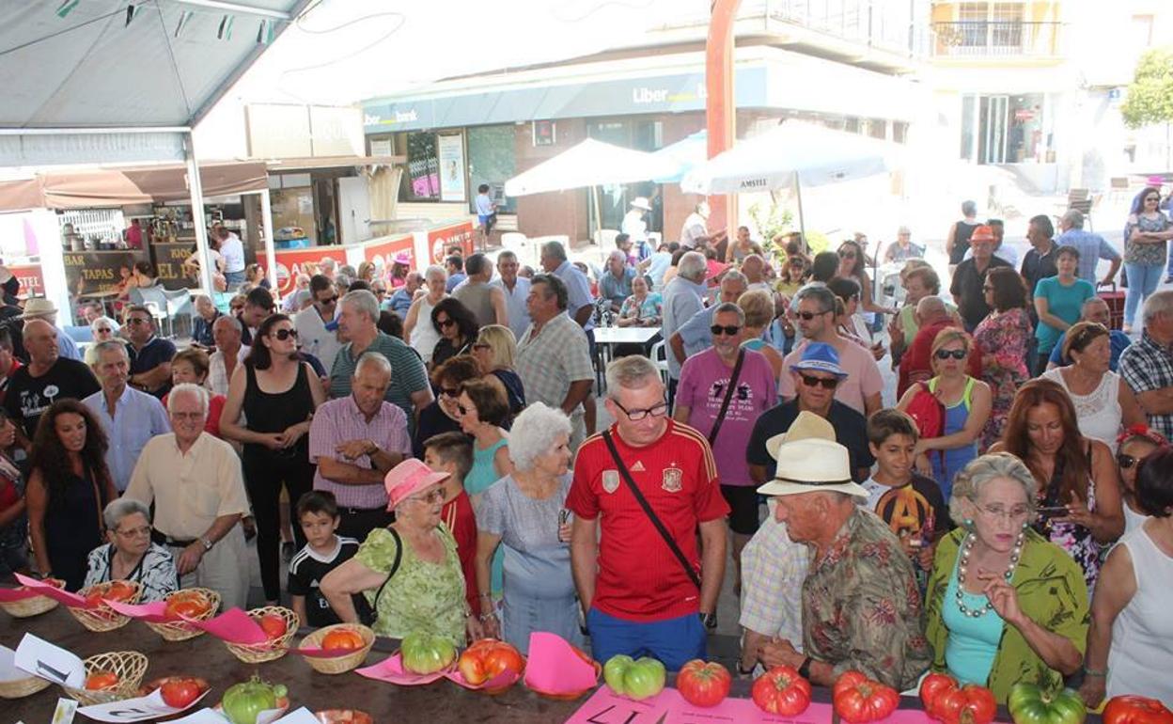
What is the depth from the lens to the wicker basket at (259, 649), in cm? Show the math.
Edges: (222, 642), (293, 642)
Real size parallel to the image plane ~ 20.9 cm
Apparent size = 293 - 222 = 71 px
Focal length ~ 960 px
Depth = focal length * real size / apparent size = 960 * 20.9 / 71 = 282.6 cm
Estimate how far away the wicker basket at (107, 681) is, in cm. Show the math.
Edges: (66, 691), (144, 676)
Real size parallel to the image plane ~ 23.3 cm
Apparent size = sqrt((144 - 66)**2 + (691 - 676)**2) = 79 px
Depth = focal length * real size / apparent size = 960 * 23.3 / 79 = 283.1 cm
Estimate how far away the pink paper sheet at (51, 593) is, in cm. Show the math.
Edges: (16, 576), (86, 605)
Real size parallel to the image plane ~ 26.5 cm
Apparent size = sqrt((86 - 16)**2 + (605 - 576)**2) = 76 px
Depth = focal length * real size / apparent size = 960 * 26.5 / 76 = 334.7 cm
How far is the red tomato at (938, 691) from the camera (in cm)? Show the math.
Edges: (949, 675), (927, 714)
Real size parallel to the image plane ~ 11.0 cm
Apparent size = sqrt((949 - 927)**2 + (714 - 675)**2) = 45 px
Depth = focal length * real size / apparent size = 960 * 11.0 / 45 = 234.7 cm
